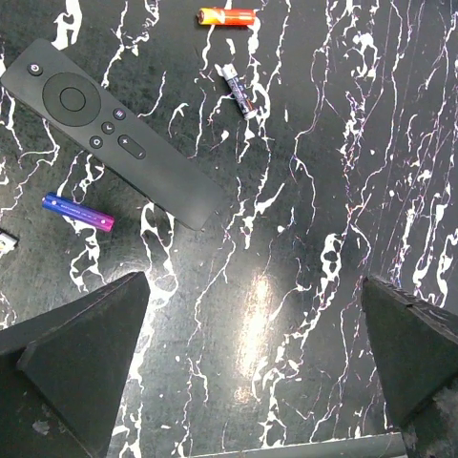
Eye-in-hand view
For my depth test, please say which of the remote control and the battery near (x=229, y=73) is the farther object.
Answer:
Of the two, the remote control and the battery near (x=229, y=73), the farther is the battery.
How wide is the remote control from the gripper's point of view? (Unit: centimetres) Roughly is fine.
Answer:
For the remote control, the width is 4 centimetres.
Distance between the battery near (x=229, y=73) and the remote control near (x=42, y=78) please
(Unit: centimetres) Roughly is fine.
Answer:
The estimated distance from the remote control near (x=42, y=78) to the battery near (x=229, y=73) is 12 centimetres.
